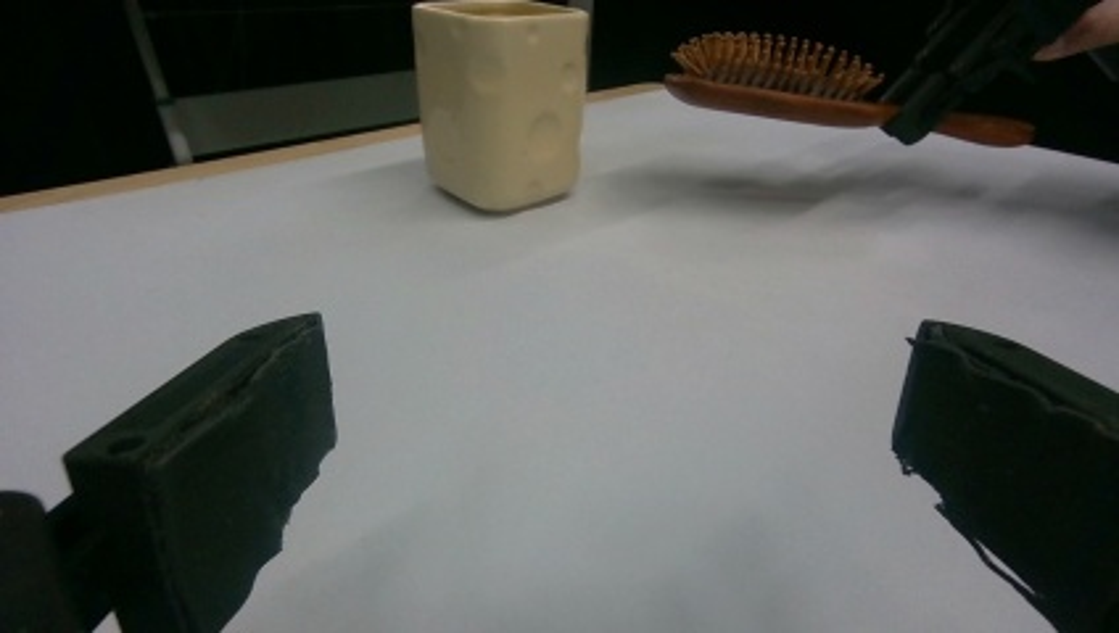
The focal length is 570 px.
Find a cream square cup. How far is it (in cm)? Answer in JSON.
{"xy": [500, 48], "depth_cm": 29.6}
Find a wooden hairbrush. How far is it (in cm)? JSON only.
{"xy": [764, 75], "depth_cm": 35.3}
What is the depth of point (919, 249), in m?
0.338
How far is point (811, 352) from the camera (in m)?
0.246
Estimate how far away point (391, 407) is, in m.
0.207
